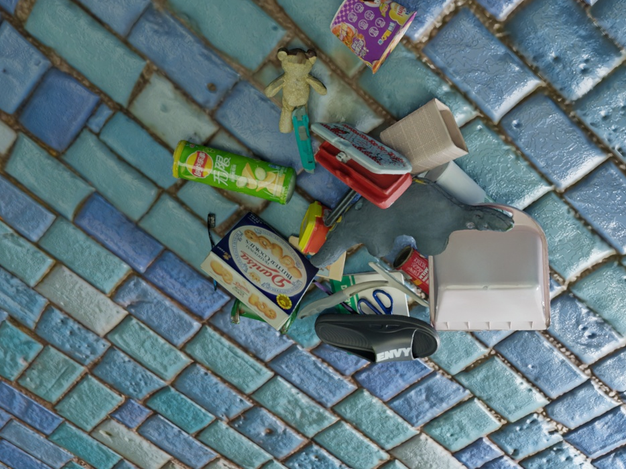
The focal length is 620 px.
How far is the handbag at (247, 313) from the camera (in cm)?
124.2
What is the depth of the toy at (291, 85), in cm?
103.8
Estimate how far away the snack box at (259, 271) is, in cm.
113.5
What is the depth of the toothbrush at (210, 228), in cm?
125.6
